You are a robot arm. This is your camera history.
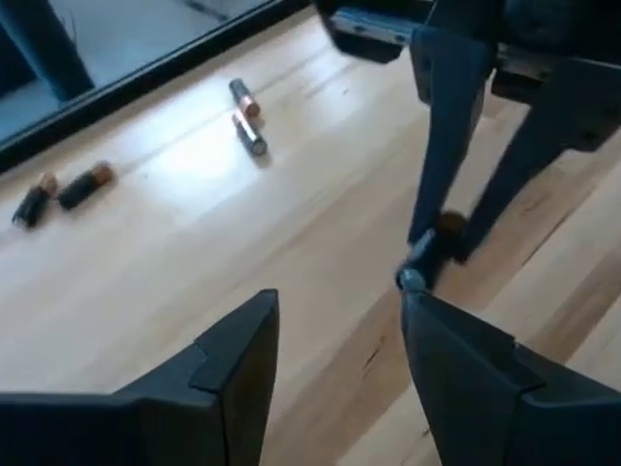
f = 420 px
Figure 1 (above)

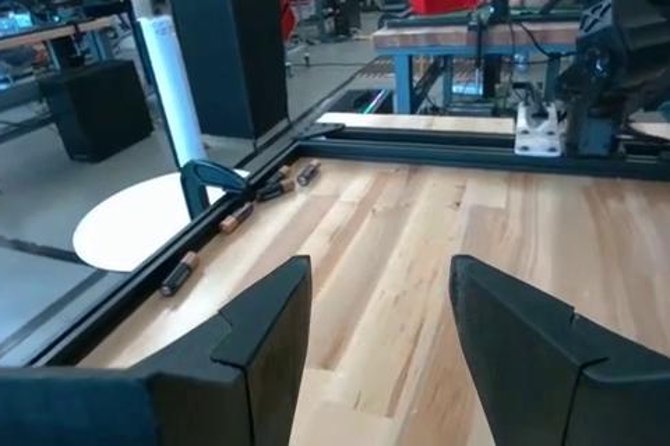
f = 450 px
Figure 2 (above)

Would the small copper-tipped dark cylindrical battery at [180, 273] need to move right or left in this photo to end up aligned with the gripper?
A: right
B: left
A

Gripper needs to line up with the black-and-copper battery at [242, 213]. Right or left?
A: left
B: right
A

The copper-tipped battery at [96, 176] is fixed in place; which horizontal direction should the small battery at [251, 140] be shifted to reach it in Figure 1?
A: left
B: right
A

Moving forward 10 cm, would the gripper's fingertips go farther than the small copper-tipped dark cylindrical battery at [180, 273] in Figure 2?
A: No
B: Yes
A

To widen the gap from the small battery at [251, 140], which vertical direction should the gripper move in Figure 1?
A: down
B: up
A

